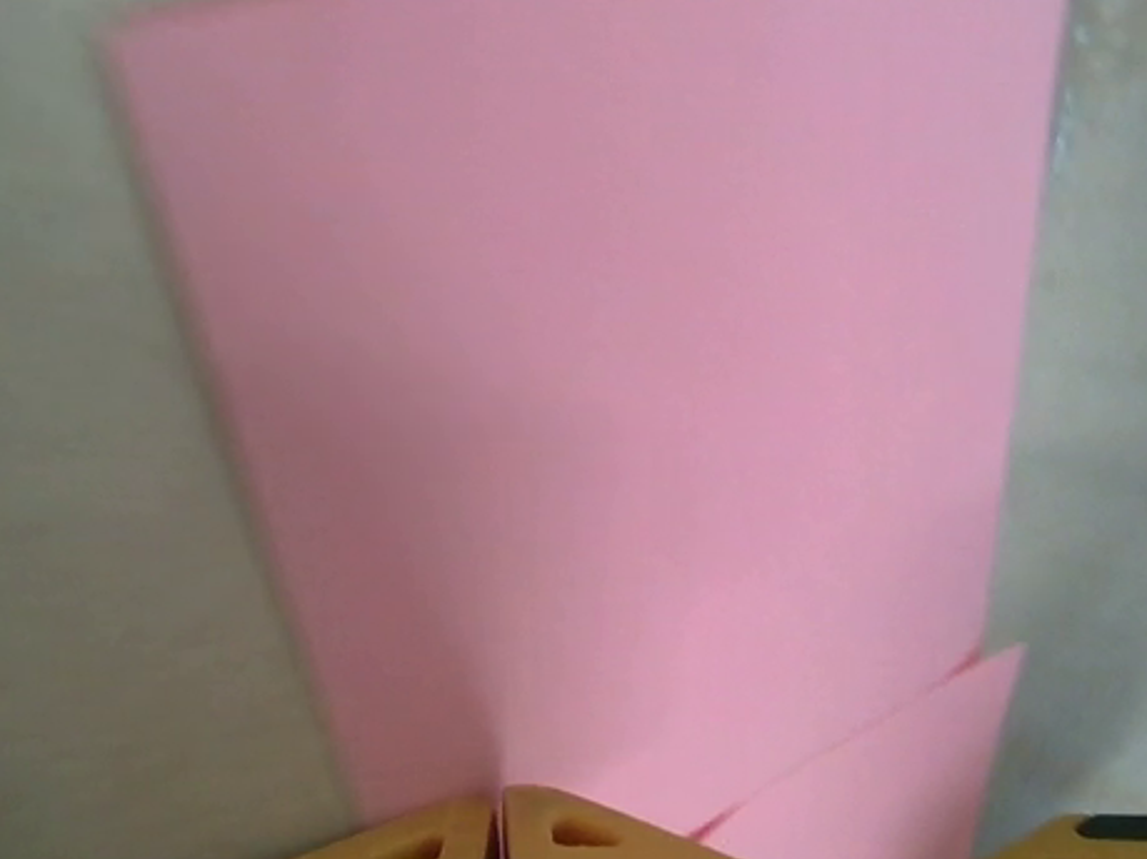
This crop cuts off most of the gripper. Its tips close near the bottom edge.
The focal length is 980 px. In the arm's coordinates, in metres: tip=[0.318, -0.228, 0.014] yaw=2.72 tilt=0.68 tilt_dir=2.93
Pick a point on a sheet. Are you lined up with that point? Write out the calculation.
Sheet: pixel (640, 333)
Spot straight below the gripper: (487, 830)
Error right in the picture ≈ 0.015 m
Error up in the picture ≈ 0.046 m
Picture right, in the arm's axes = (cos(yaw), sin(yaw)) = (cos(2.72), sin(2.72)) = (-0.912, 0.409)
Picture up, in the arm's axes = (-sin(yaw), cos(yaw)) = (-0.409, -0.912)
Move = error right × picture right + error up × picture up = 0.015 × (-0.912, 0.409) + 0.046 × (-0.409, -0.912) = (-0.032, -0.036) m
Target = tip + move = (0.318, -0.228) + (-0.032, -0.036) = (0.286, -0.264) m
Length of the move = √((-0.032)² + (-0.036)²) = 0.048 m
Lined up (within 0.02 m)? 0.048 ≥ 0.02, so no
